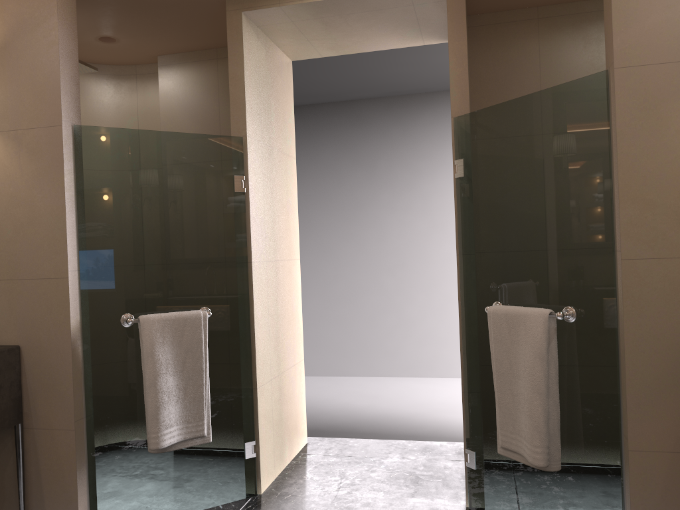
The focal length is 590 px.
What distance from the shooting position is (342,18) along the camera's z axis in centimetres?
307

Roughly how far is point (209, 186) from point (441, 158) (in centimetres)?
251

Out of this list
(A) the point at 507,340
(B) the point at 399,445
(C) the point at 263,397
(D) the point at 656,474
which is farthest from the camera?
(B) the point at 399,445

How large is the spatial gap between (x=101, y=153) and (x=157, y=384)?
406 cm

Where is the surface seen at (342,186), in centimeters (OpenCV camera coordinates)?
(3, -65, 566)

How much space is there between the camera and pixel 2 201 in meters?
2.54

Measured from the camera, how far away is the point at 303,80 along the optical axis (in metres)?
4.92

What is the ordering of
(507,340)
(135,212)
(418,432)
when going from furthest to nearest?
1. (135,212)
2. (418,432)
3. (507,340)

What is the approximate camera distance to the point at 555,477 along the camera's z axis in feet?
15.9

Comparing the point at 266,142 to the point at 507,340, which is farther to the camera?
the point at 266,142

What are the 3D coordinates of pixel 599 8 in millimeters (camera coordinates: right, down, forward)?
(1385, -1317, 3145)

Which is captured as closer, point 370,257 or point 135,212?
point 370,257

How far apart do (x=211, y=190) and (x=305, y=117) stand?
136 cm

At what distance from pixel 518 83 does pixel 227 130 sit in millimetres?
1741

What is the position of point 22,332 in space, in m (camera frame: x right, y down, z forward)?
(-1.36, 0.33, 2.53)

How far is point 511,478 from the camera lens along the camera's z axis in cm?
511

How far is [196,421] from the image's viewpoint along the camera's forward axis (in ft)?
8.92

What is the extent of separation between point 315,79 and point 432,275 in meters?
2.05

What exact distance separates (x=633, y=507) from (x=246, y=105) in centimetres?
237

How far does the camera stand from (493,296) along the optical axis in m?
5.65

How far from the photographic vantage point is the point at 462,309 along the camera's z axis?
18.2ft

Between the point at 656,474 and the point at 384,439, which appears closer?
the point at 656,474

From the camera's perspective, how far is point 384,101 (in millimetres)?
5553
